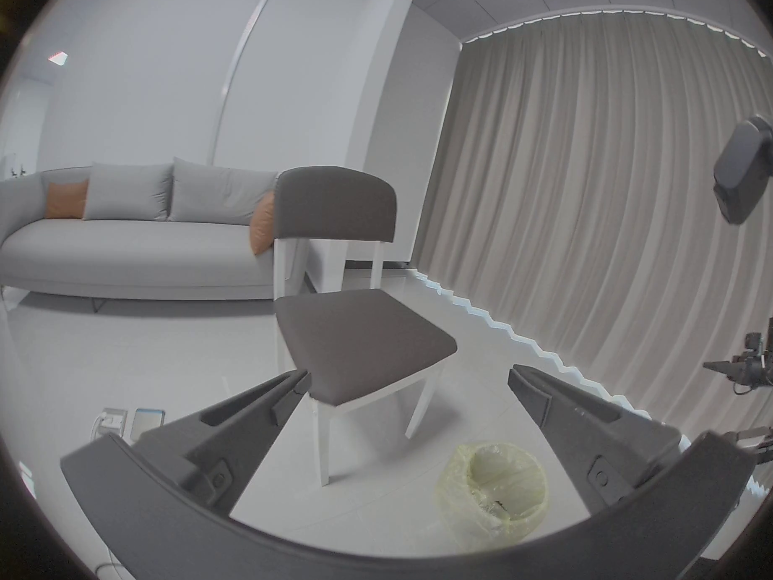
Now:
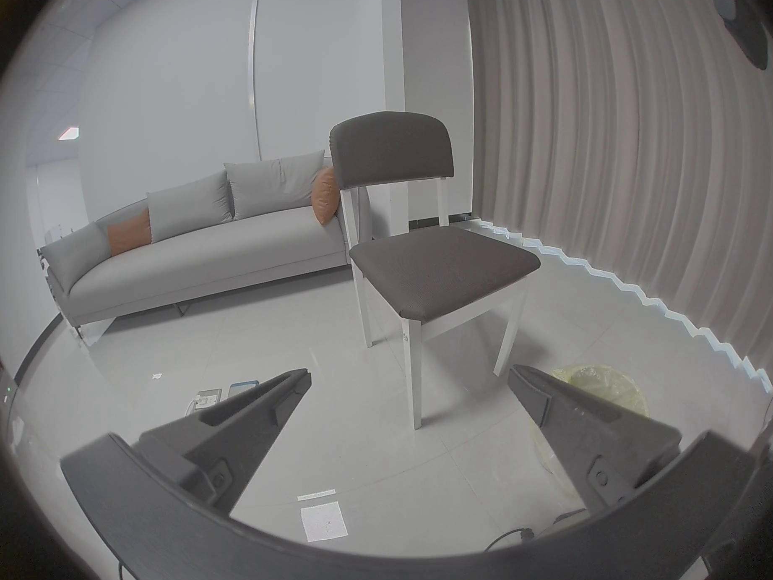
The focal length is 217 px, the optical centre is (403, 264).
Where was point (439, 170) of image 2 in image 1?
[379, 235]
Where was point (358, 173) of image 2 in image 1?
[296, 226]
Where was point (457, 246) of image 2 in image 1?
[381, 319]
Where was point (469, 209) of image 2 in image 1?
[408, 258]
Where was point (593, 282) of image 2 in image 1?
[513, 347]
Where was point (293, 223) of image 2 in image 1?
[226, 245]
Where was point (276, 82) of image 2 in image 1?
[253, 87]
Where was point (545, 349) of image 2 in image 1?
[458, 414]
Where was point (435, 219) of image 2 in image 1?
[370, 265]
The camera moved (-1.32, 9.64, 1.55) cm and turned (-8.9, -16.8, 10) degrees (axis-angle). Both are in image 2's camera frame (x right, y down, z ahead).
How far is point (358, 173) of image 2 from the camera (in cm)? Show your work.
Match in image 1: (296, 226)
Lens distortion: too large to triangulate
Depth by eye ≈ 54.8 cm
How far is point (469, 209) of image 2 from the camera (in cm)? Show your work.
Match in image 1: (408, 258)
Lens distortion: small
Corrected for the turn = (408, 258) rotated by (8.9, 16.8, -10) degrees = (470, 216)
Shift in y = 216 - 209 = 7 px, too small to triangulate
Depth by eye ≈ 237.3 cm
